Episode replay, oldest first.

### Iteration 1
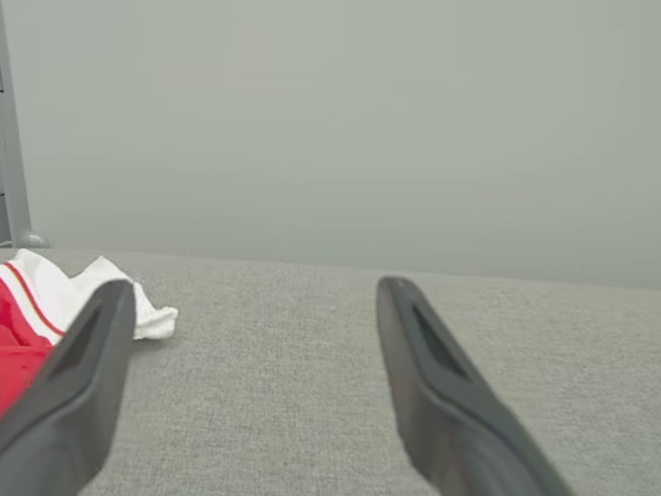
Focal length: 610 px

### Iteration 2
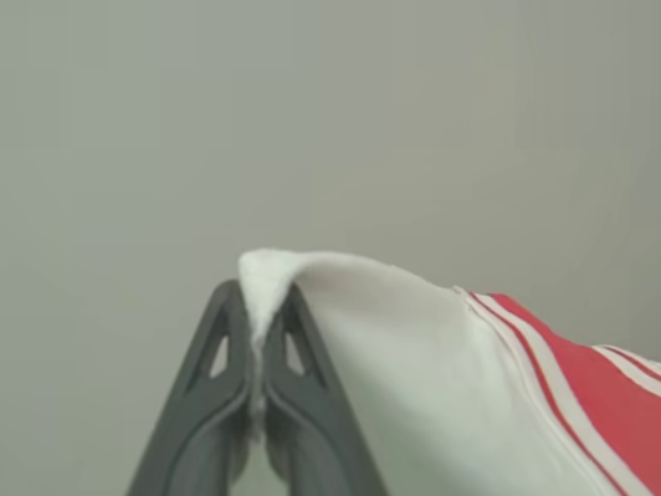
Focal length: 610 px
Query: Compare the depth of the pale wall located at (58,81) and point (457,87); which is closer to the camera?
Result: The pale wall located at (58,81).
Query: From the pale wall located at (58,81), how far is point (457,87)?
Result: Around 0.225m.
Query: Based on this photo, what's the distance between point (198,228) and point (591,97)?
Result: Around 0.249m.
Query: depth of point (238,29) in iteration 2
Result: Around 0.325m.
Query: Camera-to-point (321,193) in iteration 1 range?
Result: Around 0.701m.
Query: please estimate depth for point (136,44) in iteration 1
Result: Around 0.620m.
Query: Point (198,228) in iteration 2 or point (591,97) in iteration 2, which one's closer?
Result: Point (198,228) in iteration 2.
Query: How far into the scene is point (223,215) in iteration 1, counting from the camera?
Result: Around 0.713m.
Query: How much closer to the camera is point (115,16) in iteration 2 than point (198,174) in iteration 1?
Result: 0.386m.
